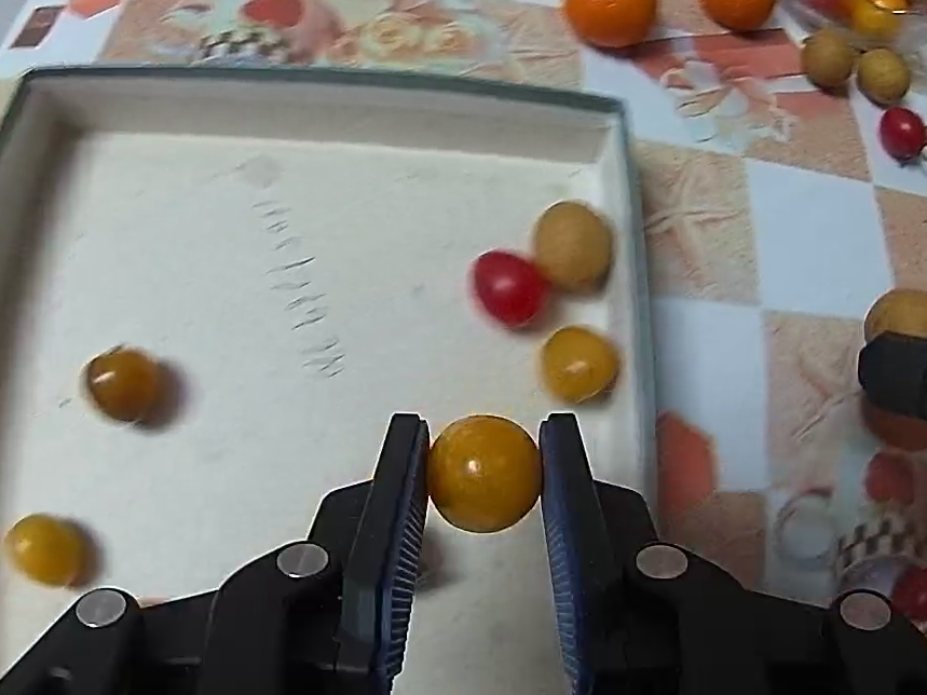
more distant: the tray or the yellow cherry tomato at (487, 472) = the tray
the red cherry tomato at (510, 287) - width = 24 mm
